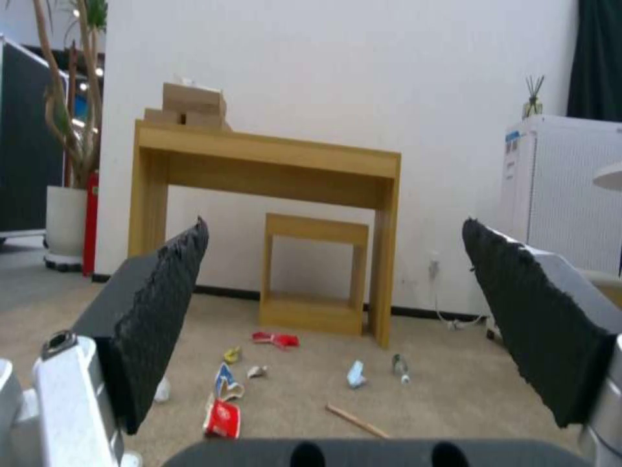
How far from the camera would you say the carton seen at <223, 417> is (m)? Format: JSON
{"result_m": 0.879}
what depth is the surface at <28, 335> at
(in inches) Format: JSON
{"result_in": 50.7}
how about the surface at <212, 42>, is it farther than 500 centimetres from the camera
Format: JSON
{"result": false}
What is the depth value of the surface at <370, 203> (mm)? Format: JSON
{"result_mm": 1953}
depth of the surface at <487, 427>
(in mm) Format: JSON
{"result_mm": 1047}
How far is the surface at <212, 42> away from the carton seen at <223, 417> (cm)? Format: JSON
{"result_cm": 190.8}
